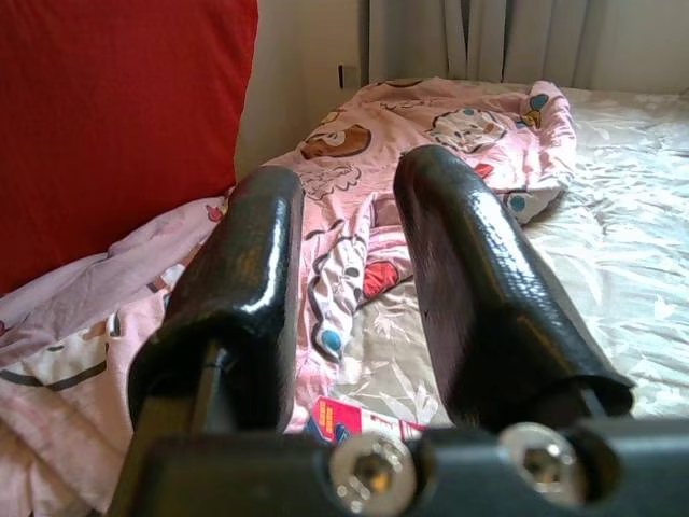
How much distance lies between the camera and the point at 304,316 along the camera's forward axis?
1.851 feet

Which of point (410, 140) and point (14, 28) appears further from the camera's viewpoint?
point (410, 140)

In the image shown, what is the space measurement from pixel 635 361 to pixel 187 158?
29.45 inches

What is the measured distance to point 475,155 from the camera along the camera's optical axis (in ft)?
3.175

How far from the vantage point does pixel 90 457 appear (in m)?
0.437

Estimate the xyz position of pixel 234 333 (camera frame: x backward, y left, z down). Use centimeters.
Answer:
(-7.1, 1.8, 1.3)

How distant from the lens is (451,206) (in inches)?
2.94

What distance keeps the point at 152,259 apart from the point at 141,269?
0.088 feet

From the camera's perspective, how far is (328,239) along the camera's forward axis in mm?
710

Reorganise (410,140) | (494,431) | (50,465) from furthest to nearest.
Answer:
(410,140) > (50,465) > (494,431)

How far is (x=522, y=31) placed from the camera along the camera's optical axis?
130.0cm

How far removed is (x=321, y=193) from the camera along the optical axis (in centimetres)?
86.3

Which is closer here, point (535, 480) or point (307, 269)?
point (535, 480)

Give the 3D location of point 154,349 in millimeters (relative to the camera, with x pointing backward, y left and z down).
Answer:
(-71, 31, 16)

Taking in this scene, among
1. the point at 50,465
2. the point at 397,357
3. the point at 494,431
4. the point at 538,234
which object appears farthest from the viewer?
the point at 538,234

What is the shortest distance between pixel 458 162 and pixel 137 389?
0.073 metres

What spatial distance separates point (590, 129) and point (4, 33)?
1.175m

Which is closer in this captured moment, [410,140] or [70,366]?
[70,366]

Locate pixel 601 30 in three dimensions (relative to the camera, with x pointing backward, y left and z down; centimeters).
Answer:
(-122.6, -74.6, -64.3)

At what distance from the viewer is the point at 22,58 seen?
466mm

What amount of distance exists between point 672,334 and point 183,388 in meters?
0.685

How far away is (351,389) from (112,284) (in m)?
0.370

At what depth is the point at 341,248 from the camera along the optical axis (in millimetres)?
647
